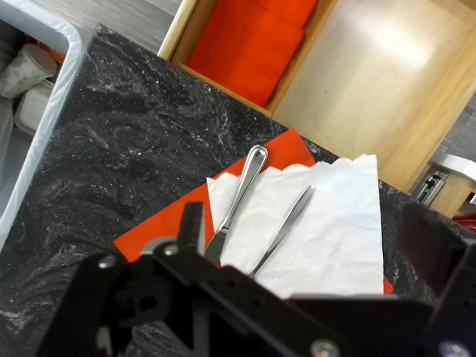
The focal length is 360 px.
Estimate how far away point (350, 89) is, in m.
0.546
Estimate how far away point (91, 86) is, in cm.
39.4
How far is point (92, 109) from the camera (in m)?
0.399
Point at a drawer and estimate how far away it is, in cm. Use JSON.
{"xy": [392, 61], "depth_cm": 53.6}
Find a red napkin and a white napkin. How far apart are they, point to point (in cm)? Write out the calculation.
Red napkin: pixel (289, 152), depth ≈ 40.9 cm
White napkin: pixel (324, 261), depth ≈ 44.1 cm
Gap in the image plane ≈ 13.7 cm
Depth gap = 44.1 − 40.9 = 3.2 cm
Total distance = √(gap in the image plane² + depth gap²) = √(13.7² + 3.2²) = 14.1 cm
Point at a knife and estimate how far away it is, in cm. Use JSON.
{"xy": [258, 152], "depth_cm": 40.9}
